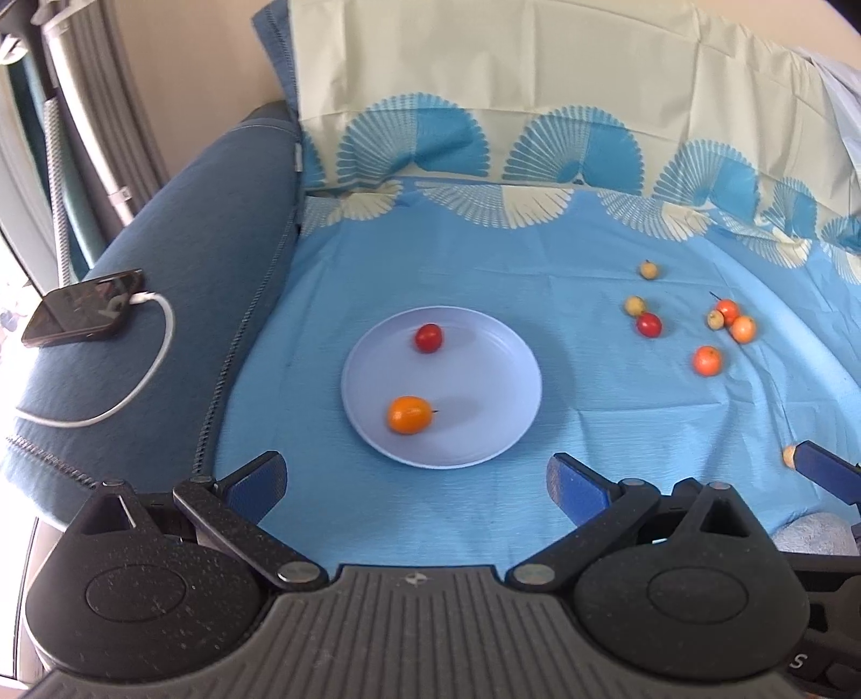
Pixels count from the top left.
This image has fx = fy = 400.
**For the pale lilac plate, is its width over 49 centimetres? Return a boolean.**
false

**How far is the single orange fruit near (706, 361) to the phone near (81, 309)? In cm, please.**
66.6 centimetres

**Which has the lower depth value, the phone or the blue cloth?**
the phone

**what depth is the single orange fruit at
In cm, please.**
38.7 centimetres

